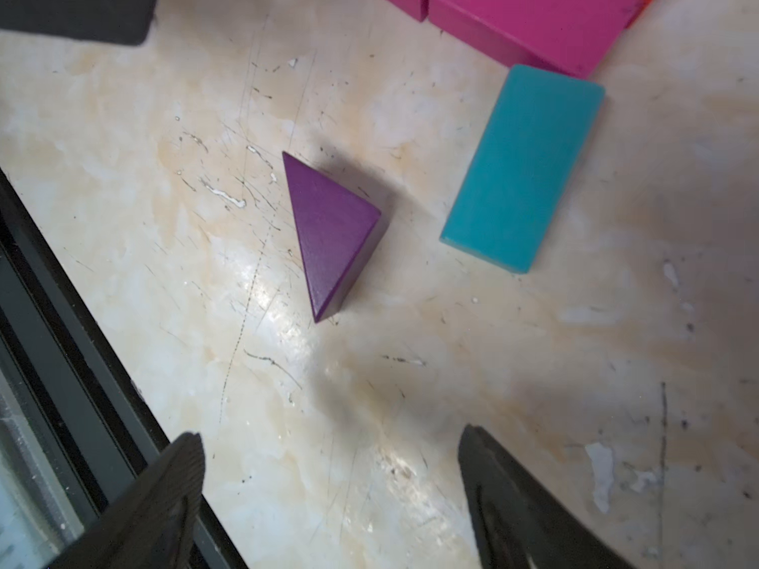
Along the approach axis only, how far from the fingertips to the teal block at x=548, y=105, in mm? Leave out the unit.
59
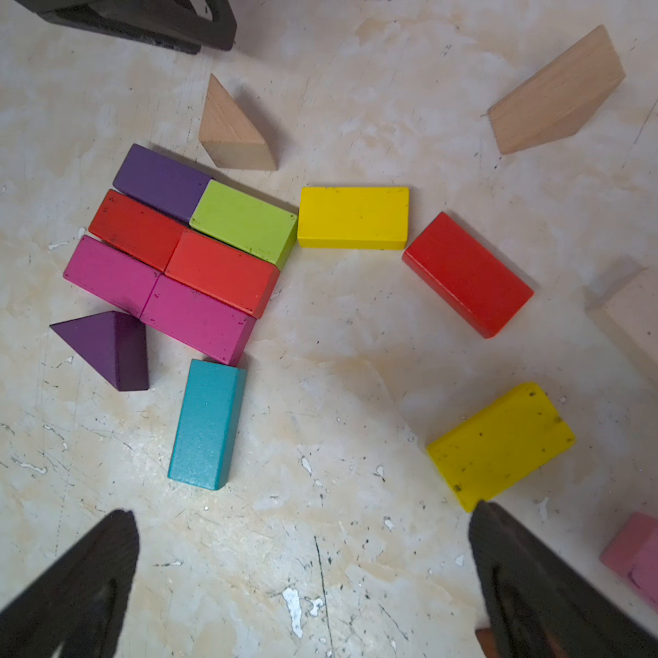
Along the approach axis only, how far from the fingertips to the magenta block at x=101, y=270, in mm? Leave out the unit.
151
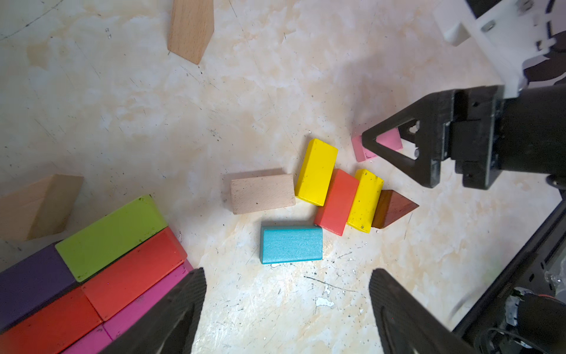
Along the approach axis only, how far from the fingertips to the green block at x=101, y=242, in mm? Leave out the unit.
43
